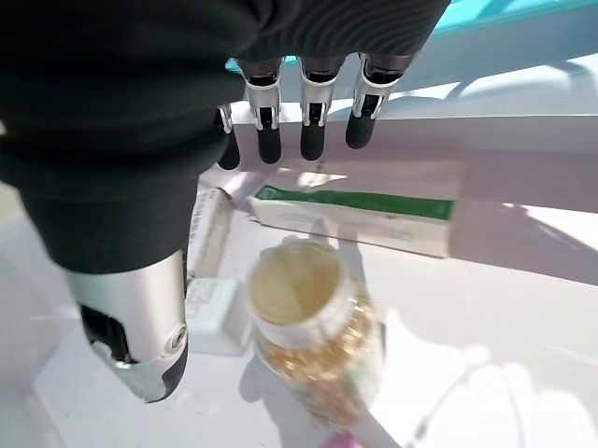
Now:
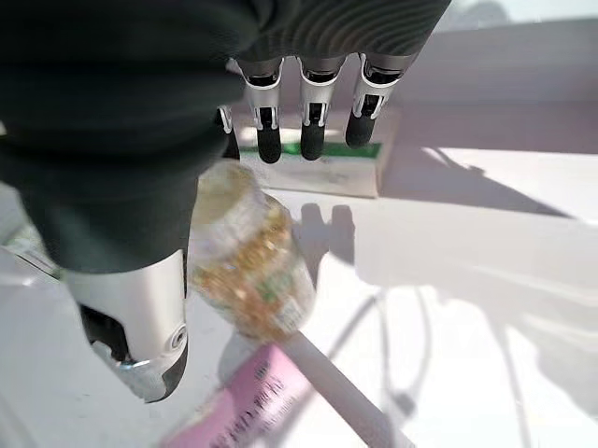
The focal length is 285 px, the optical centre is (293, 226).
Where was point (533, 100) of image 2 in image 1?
out of view
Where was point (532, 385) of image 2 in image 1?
out of view
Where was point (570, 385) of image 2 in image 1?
out of view
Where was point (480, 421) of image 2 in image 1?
out of view
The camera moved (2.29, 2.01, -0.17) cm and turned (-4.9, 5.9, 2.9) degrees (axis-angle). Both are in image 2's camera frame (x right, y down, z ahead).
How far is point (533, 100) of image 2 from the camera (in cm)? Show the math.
In image 1: out of view, so can't triangulate
Estimated depth ≈ 24.3 cm
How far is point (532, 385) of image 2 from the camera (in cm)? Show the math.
In image 1: out of view, so can't triangulate
Estimated depth ≈ 11.7 cm
